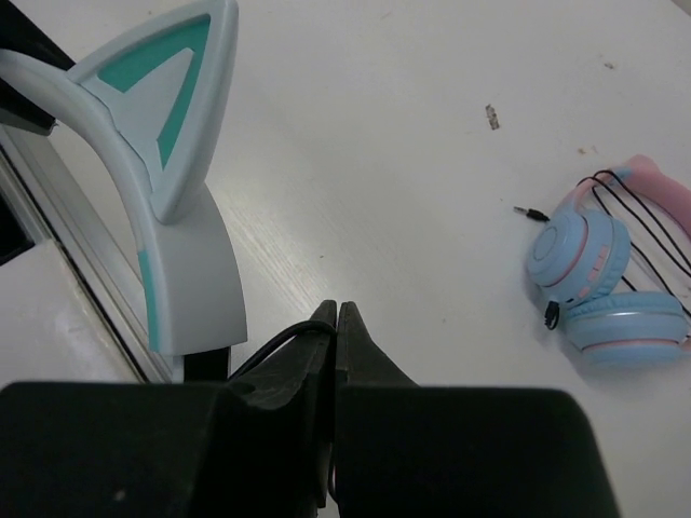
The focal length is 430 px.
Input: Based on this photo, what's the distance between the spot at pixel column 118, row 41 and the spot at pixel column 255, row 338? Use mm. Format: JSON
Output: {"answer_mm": 295}
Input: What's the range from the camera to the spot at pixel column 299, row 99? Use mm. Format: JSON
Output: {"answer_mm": 446}
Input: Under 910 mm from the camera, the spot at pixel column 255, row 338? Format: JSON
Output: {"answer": true}
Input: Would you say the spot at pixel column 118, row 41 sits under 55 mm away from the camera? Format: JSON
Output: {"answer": false}
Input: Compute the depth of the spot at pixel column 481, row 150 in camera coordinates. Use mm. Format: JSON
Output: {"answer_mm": 441}
